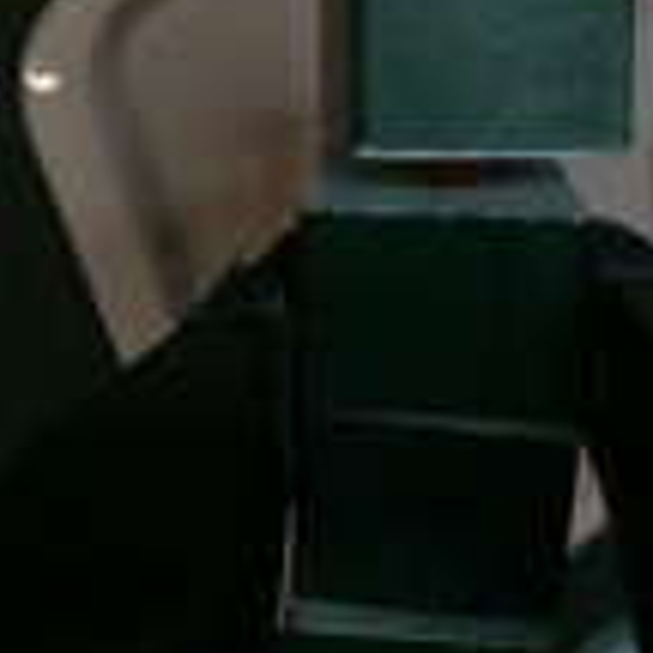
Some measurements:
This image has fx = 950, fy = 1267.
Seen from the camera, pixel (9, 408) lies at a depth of 23 centimeters.
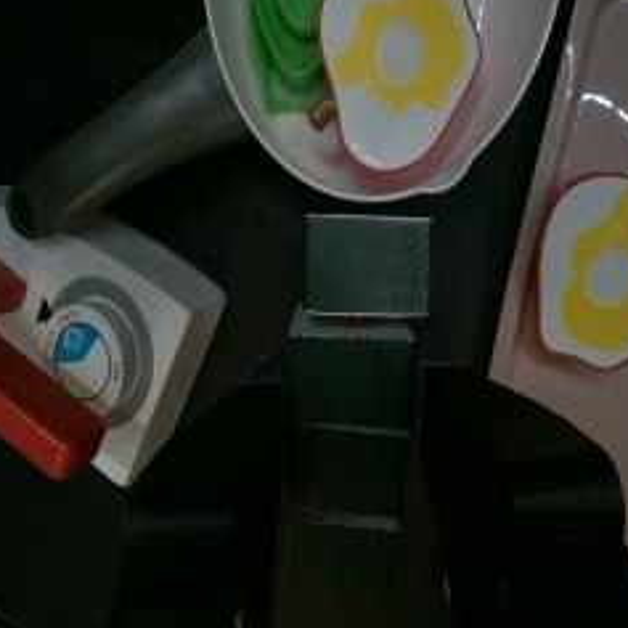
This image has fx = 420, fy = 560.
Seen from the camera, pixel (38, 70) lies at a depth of 20 centimeters.
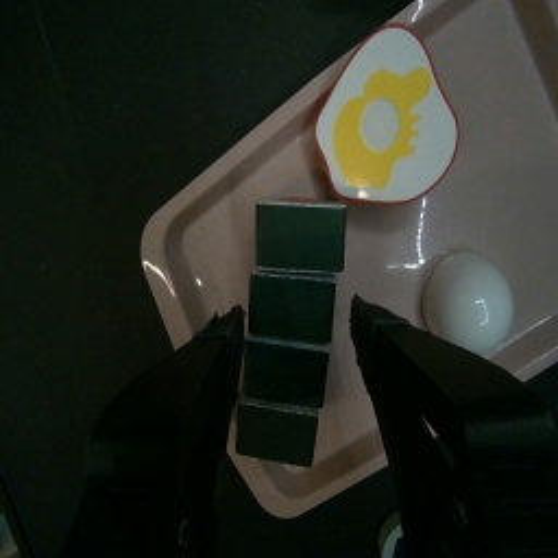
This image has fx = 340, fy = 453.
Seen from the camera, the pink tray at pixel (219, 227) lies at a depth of 18 centimeters.
